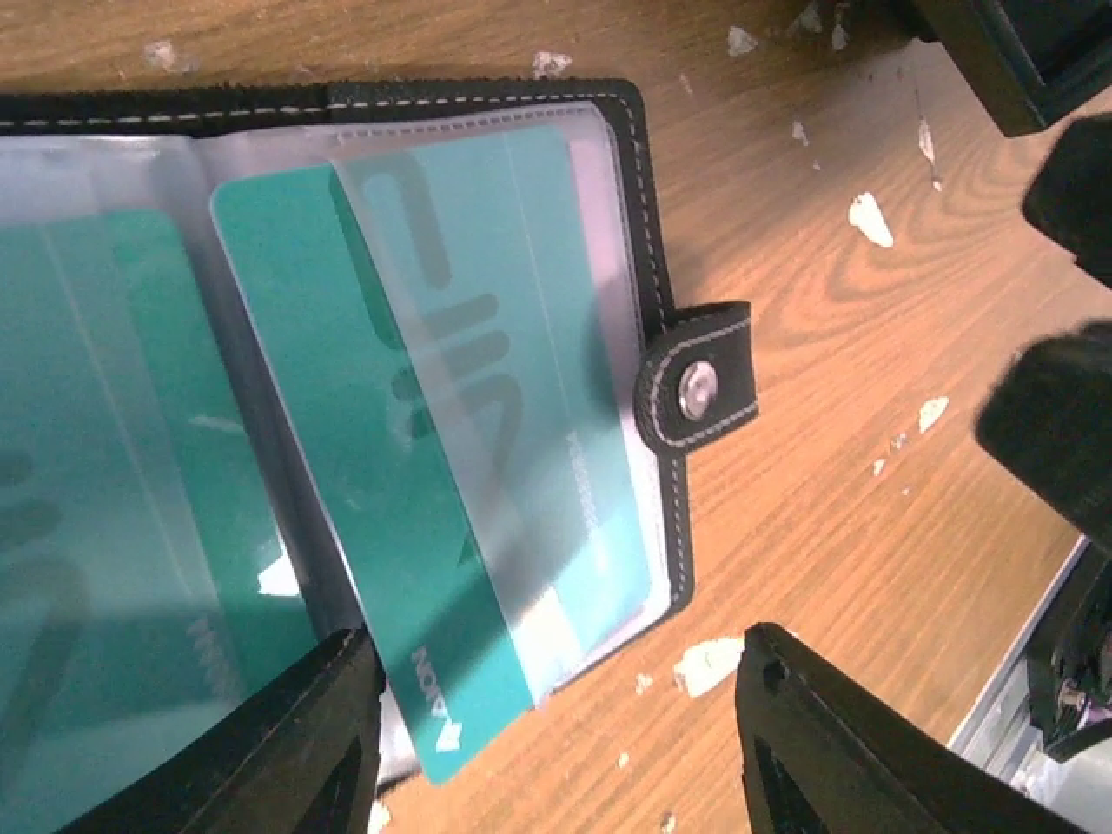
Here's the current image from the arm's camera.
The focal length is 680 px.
[request] wondering how long the teal credit card at (x=445, y=386) is
(in inches)
[reply] 3.4 inches.
